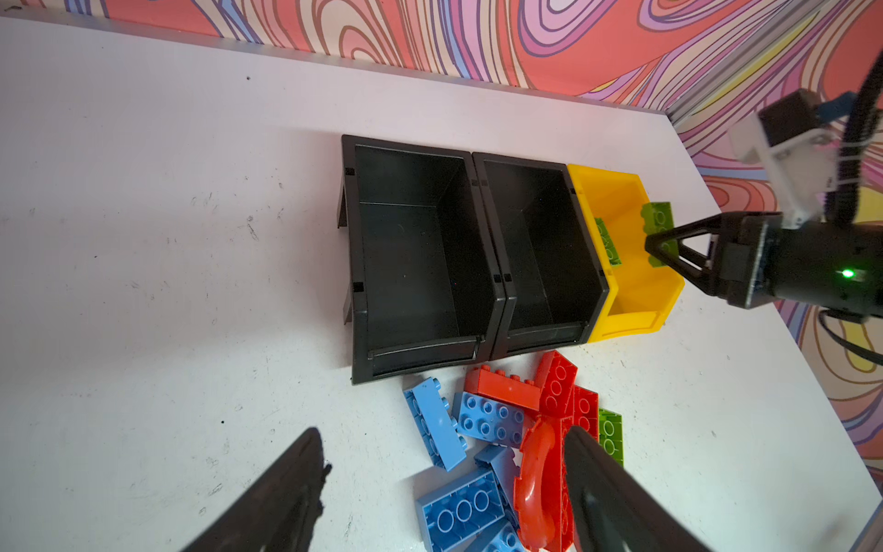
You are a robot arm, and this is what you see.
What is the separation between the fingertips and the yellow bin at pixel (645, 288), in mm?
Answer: I estimate 390 mm.
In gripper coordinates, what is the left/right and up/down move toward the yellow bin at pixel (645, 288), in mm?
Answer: It's 255 mm right and 106 mm down.
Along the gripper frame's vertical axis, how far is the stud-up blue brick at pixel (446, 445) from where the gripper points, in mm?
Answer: The gripper should go 141 mm down.
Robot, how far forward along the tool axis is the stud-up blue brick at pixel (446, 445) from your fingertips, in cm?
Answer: Something like 10.1 cm.
